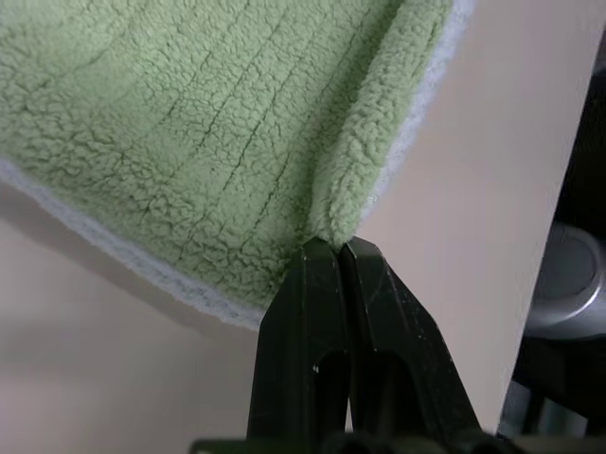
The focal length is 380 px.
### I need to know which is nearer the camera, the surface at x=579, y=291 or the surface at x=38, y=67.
surface at x=38, y=67

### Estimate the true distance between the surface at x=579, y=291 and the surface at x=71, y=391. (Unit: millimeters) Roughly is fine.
328

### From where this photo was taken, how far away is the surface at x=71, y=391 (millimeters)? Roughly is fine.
99

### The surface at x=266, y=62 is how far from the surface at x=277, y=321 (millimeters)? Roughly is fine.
78

